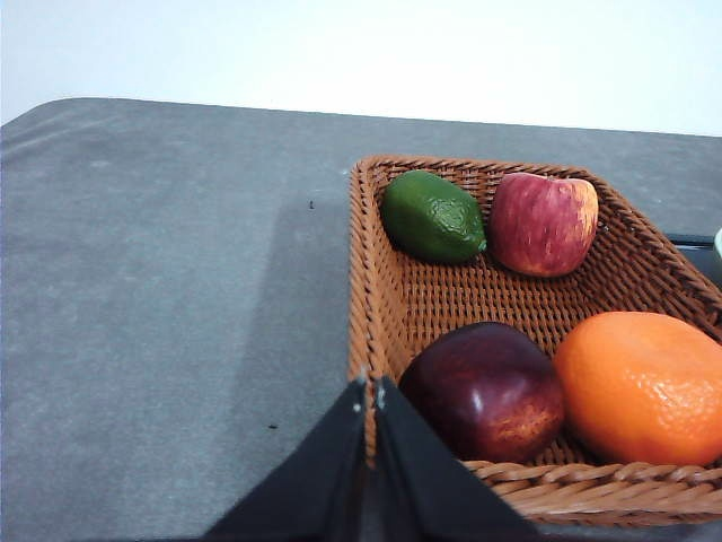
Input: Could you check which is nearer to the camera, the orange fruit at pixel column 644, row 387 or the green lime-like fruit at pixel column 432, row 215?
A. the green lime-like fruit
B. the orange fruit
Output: B
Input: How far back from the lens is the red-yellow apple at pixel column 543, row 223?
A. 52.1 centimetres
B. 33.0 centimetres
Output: B
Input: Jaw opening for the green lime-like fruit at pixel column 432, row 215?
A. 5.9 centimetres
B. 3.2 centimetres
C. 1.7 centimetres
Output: A
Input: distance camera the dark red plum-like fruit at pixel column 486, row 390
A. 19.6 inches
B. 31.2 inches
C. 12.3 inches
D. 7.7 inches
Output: D
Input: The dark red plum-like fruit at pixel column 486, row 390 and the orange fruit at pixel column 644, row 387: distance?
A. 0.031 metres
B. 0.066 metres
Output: B
